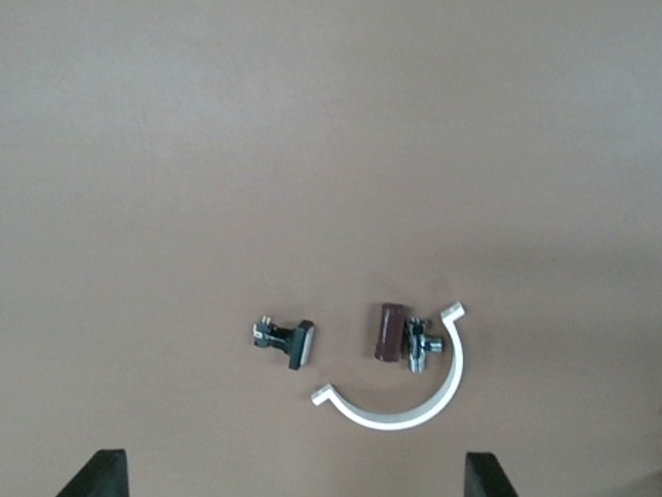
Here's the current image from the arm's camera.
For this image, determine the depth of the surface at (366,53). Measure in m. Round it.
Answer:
0.60 m
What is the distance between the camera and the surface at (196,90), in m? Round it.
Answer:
0.61 m
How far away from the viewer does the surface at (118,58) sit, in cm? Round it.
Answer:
61 cm
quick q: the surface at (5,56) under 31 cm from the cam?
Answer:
no
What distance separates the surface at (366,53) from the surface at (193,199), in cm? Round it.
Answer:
24 cm
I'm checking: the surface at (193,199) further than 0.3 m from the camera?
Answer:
yes
